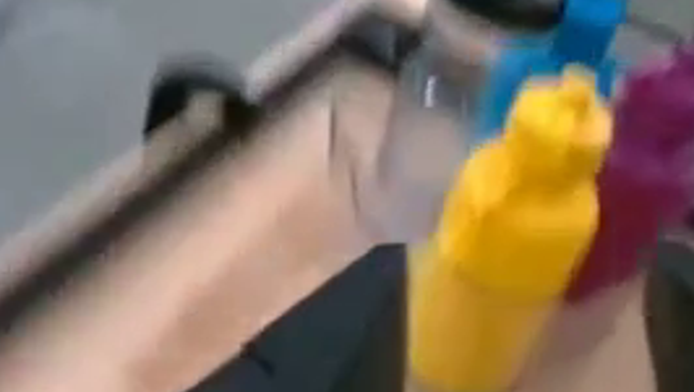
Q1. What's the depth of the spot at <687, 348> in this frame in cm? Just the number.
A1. 9.0

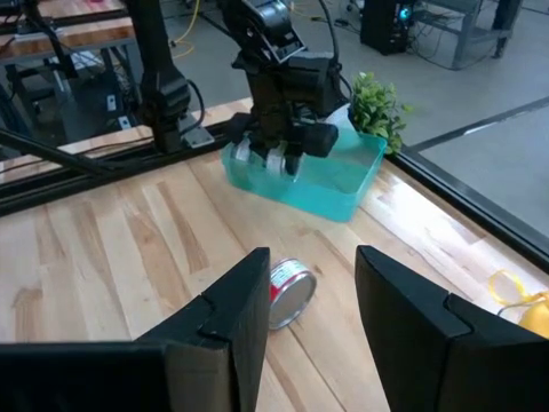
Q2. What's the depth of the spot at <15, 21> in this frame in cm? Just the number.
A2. 142.6

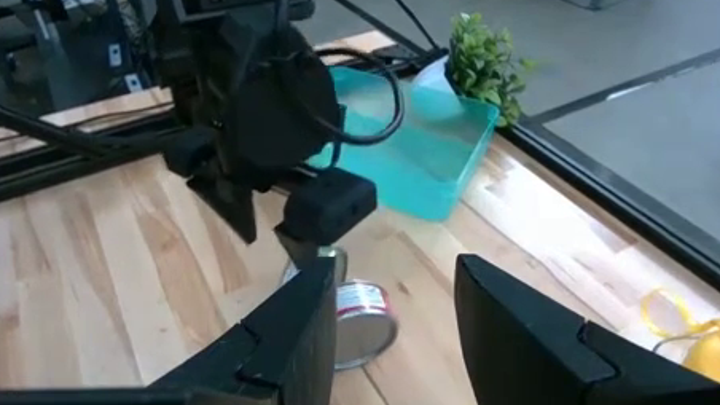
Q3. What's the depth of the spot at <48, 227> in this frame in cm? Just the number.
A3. 60.6

